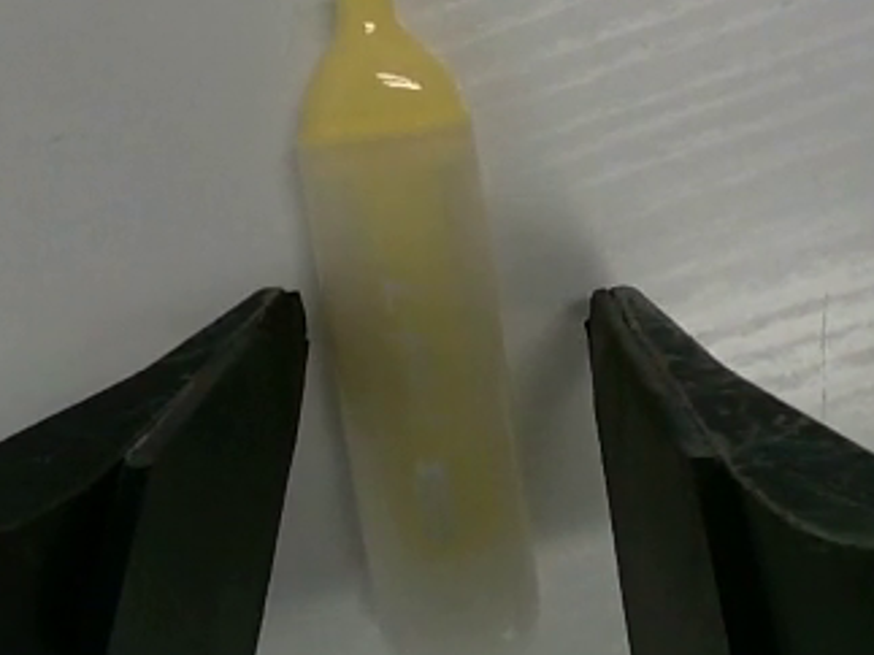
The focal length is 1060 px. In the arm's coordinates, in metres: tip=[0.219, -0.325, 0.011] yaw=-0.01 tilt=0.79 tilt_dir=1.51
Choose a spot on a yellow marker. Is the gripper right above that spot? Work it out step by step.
Yellow marker: pixel (391, 155)
Where the gripper would land: (436, 306)
Offset right in the picture ≈ -0.006 m
Offset up in the picture ≈ 0.022 m
Picture right, in the arm's axes = (cos(yaw), sin(yaw)) = (cos(-0.01), sin(-0.01)) = (1.000, -0.010)
Picture up, in the arm's axes = (-sin(yaw), cos(yaw)) = (0.010, 1.000)
Move = offset right × picture right + offset up × picture up = -0.006 × (1.000, -0.010) + 0.022 × (0.010, 1.000) = (-0.006, 0.022) m
Goal = tip + move = (0.219, -0.325) + (-0.006, 0.022) = (0.213, -0.303) m
Length of the move = √((-0.006)² + 0.022²) = 0.023 m
Lined up (within 0.02 m)? 0.023 ≥ 0.02, so no
